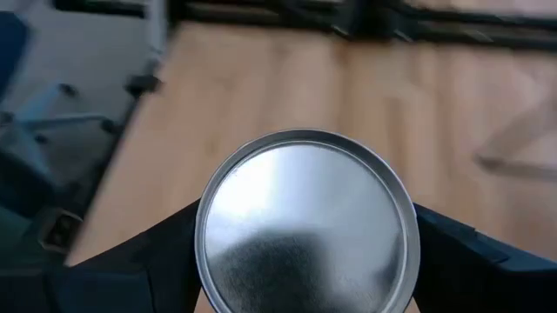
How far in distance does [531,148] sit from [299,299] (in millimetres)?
462

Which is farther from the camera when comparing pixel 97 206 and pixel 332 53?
pixel 332 53

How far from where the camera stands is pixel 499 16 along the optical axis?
0.482 metres

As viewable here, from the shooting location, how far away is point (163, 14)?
53.5cm

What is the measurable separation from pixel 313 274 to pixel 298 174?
1.28 inches

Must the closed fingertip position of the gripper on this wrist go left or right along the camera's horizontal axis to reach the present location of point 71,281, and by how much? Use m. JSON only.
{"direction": "left", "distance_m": 0.041}

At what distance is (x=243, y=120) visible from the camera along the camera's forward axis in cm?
43.9

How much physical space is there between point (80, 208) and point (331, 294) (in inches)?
14.81

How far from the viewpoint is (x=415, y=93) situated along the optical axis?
442 mm

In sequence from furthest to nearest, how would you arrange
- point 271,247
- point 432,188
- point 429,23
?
point 429,23 > point 432,188 > point 271,247

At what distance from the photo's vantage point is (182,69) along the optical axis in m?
0.498

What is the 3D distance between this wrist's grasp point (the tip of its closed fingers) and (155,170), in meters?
0.351

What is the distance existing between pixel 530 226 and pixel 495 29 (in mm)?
335

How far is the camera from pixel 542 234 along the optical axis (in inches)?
13.24

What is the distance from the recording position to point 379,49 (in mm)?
488

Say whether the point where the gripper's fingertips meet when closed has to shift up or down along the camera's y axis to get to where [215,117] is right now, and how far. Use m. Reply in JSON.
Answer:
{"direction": "up", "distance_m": 0.081}

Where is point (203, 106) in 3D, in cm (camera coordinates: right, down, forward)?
(-11.9, -8.3, 45.7)

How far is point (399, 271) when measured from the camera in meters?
0.085

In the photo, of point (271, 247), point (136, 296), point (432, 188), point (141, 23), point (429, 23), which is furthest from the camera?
point (141, 23)

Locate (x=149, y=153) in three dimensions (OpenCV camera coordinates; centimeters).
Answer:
(-19.1, -0.6, 42.2)

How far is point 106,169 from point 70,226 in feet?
0.334

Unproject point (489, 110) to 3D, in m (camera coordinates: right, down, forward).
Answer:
(0.318, -0.070, 0.419)

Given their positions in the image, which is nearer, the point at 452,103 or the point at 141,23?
the point at 452,103

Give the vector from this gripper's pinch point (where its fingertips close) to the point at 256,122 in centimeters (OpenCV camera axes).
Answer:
(-4.2, -7.3, 32.7)

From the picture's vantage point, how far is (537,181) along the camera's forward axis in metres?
0.366

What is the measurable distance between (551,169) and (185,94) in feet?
1.767

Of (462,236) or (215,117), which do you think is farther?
(215,117)
